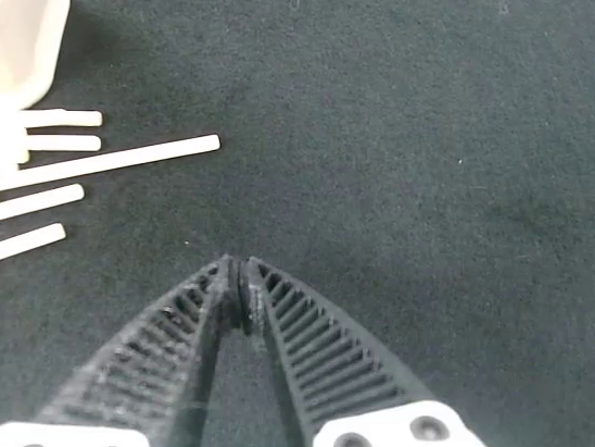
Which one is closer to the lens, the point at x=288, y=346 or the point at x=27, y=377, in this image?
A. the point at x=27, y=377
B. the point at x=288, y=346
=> B
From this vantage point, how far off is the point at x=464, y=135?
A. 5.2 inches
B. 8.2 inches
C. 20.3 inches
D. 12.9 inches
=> B
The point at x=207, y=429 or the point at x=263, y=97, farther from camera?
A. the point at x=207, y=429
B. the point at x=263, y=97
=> B
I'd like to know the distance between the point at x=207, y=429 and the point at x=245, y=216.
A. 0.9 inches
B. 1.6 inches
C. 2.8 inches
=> C
